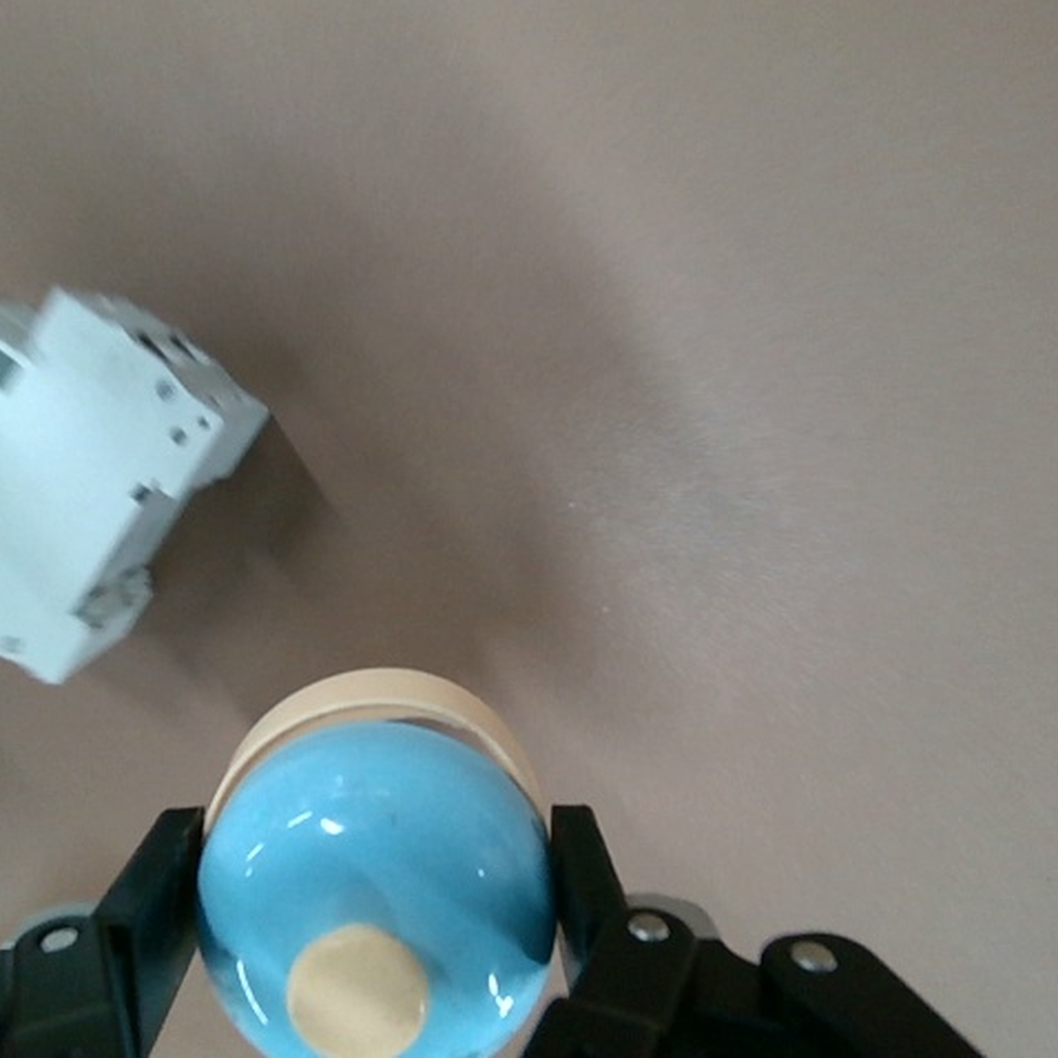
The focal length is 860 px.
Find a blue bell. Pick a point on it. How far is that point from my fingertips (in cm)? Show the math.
Where the fingertips would meet: pixel (375, 842), depth ≈ 16.4 cm
Blue bell: pixel (375, 882), depth ≈ 12.1 cm
Forward = object depth − fingertip depth = 12.1 − 16.4 = -4.3 cm
Right of the fingertips ≈ 0.3 cm
Down from the fingertips ≈ -1.0 cm
Total distance = √(forward² + right² + down²) = √((-4.3)² + 0.3² + (-1.0)²) = 4.4 cm
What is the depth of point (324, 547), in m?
0.211
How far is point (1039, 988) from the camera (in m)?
0.217
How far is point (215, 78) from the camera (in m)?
0.193
